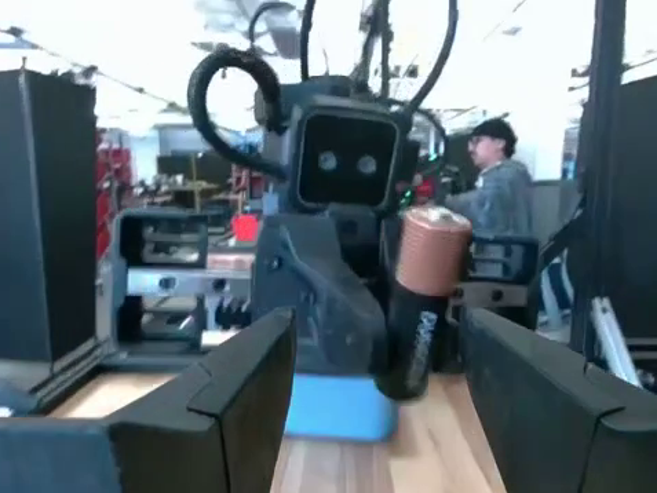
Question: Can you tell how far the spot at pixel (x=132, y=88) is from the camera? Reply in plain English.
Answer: The spot at pixel (x=132, y=88) has a depth from the camera of 191.6 in.

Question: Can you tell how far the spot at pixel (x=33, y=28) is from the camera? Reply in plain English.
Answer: The spot at pixel (x=33, y=28) has a depth from the camera of 163.4 in.

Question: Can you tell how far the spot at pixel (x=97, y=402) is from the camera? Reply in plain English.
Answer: The spot at pixel (x=97, y=402) has a depth from the camera of 23.1 in.

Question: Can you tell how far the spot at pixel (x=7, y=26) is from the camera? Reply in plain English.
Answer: The spot at pixel (x=7, y=26) has a depth from the camera of 160.3 in.

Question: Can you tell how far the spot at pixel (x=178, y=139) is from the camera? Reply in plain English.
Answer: The spot at pixel (x=178, y=139) has a depth from the camera of 204.9 in.

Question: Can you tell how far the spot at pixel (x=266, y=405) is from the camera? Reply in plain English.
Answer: The spot at pixel (x=266, y=405) has a depth from the camera of 3.1 in.

